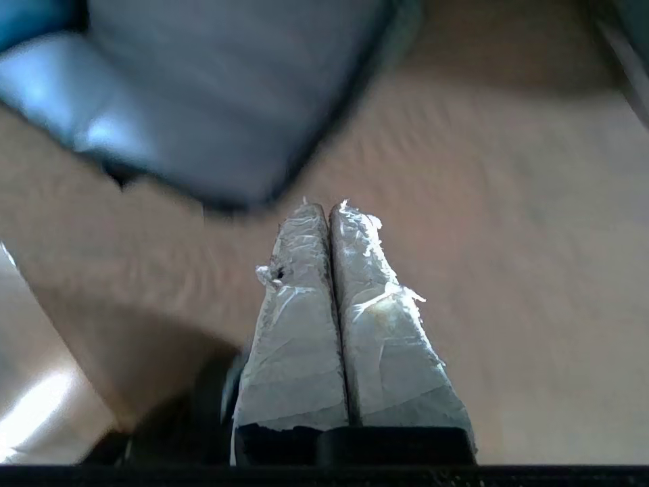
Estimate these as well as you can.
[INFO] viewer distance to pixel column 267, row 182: 33.6 centimetres
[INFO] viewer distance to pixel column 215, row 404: 53.6 centimetres
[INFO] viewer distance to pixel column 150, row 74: 42.5 centimetres
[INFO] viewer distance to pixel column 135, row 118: 36.6 centimetres
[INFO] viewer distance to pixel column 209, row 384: 56.8 centimetres
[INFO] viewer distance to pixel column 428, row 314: 51.6 centimetres
